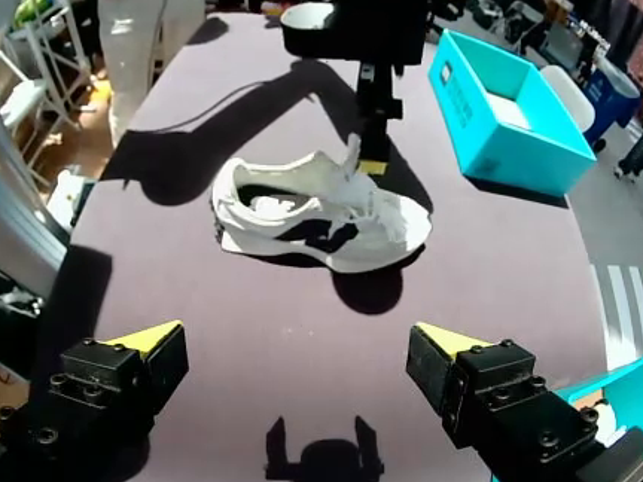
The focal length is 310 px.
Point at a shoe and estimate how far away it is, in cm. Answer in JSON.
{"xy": [316, 209], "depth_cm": 34.3}
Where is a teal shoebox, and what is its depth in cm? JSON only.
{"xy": [514, 134], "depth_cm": 42.7}
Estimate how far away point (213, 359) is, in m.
0.333
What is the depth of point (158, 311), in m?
0.356
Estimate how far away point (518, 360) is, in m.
0.063
